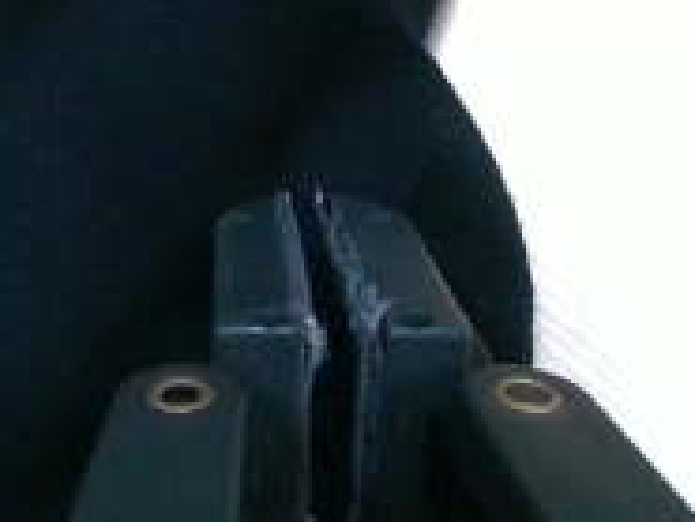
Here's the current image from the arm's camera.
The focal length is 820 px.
- I need the depth offset of the surface at <651, 369> relative to the surface at <231, 520>, please. Round it. Say it as you would aloud.
- Six centimetres.
- I need the depth offset of the surface at <561, 54> relative to the surface at <351, 219>, please. Round it. Say it as you would aloud.
- Four centimetres.
- I need the depth offset of the surface at <689, 486> relative to the surface at <268, 140>, please. Round it. Say it as you would aloud.
- Two centimetres.
- The surface at <170, 110> closer than 20 centimetres to the lens? Yes or no?
- Yes.
